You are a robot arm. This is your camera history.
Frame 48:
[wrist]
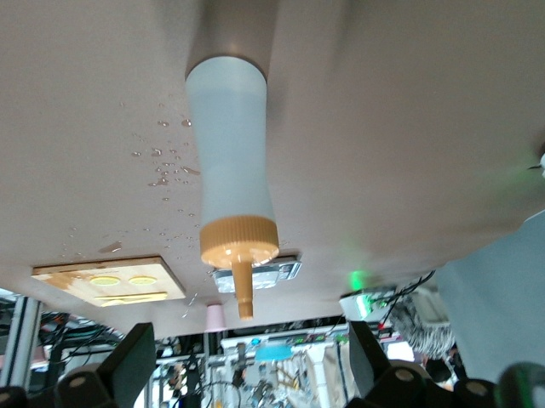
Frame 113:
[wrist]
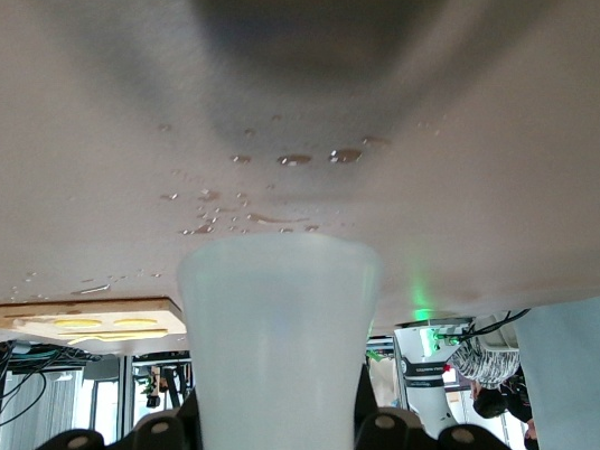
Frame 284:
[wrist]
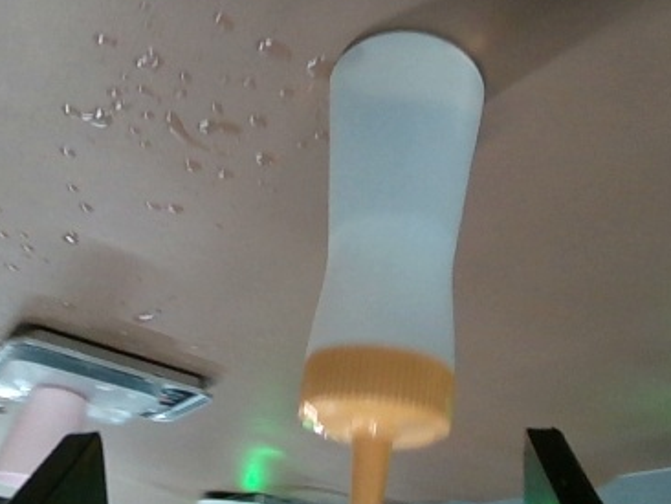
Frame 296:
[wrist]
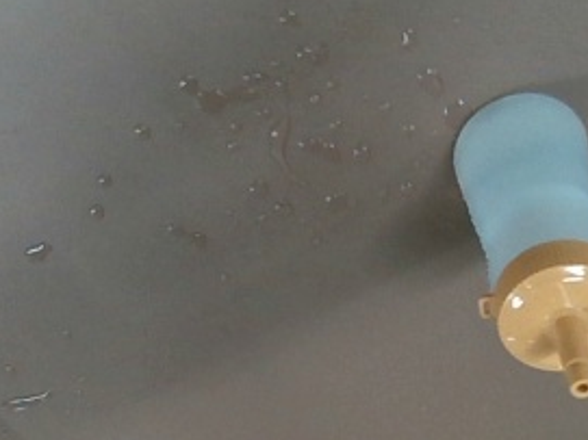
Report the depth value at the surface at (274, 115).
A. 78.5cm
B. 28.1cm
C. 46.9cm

C

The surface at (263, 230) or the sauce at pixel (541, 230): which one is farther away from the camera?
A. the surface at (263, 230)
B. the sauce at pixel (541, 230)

A

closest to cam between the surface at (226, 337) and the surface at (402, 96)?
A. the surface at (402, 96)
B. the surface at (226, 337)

A

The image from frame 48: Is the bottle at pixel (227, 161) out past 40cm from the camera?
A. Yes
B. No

B

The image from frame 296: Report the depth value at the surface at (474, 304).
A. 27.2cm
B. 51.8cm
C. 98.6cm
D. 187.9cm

B

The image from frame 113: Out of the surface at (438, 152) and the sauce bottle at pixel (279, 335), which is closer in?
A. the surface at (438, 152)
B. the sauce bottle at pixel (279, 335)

B

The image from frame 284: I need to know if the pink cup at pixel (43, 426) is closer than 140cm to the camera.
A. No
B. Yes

B

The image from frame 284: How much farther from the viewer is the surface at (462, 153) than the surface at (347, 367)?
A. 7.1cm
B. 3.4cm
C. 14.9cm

A

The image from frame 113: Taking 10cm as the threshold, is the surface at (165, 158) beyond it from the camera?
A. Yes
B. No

A

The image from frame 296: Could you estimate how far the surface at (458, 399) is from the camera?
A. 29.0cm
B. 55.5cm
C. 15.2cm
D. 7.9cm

B

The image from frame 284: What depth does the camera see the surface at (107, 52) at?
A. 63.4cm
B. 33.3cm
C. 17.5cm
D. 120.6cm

B

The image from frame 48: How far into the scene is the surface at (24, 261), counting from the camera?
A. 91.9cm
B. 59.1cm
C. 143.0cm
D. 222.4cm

B

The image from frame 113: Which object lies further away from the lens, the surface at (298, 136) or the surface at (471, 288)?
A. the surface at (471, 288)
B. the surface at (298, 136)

A

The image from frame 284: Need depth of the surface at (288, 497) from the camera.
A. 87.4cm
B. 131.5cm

B

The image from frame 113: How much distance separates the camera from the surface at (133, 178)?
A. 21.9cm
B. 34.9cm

A

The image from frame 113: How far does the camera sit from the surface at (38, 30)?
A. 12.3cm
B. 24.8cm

A

